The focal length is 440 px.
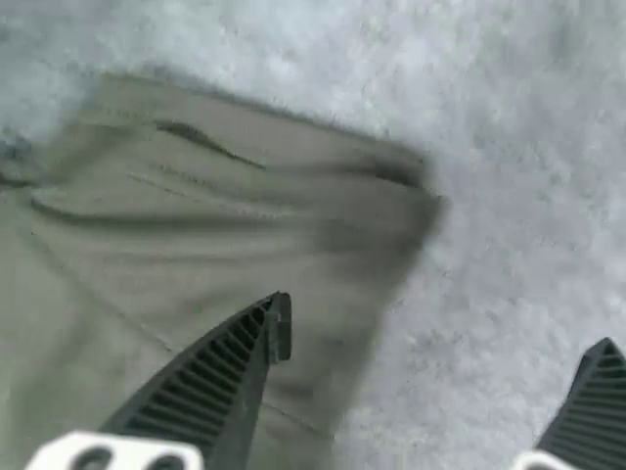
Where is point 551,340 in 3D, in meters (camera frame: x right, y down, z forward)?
(0.094, 0.043, 0.183)

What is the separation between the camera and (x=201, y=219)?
15.8 cm

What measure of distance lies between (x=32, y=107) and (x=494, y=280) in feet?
0.57

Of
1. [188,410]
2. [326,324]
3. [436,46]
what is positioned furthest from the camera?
[326,324]

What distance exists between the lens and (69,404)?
16.4cm

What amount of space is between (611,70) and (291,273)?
136mm

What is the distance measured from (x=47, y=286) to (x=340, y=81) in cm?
12.3

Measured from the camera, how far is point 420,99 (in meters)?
0.15

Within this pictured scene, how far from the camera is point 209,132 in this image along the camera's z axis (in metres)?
0.15

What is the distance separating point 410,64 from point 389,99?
0.043 feet

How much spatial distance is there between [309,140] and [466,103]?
56 mm

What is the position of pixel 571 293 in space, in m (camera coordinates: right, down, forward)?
(0.100, 0.023, 0.178)

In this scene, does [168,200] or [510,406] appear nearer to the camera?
[168,200]

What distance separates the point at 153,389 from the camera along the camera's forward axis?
88 mm

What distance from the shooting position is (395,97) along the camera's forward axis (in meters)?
0.15

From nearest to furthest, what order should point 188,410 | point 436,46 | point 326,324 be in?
point 188,410 → point 436,46 → point 326,324

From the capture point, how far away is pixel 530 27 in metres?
0.15

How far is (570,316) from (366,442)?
9.9cm

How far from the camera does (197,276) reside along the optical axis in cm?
16.3

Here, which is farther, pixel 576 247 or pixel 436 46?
pixel 576 247

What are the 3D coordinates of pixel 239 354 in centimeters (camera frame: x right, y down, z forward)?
(-2.0, 2.8, 10.5)

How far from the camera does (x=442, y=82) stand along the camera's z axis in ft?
0.50
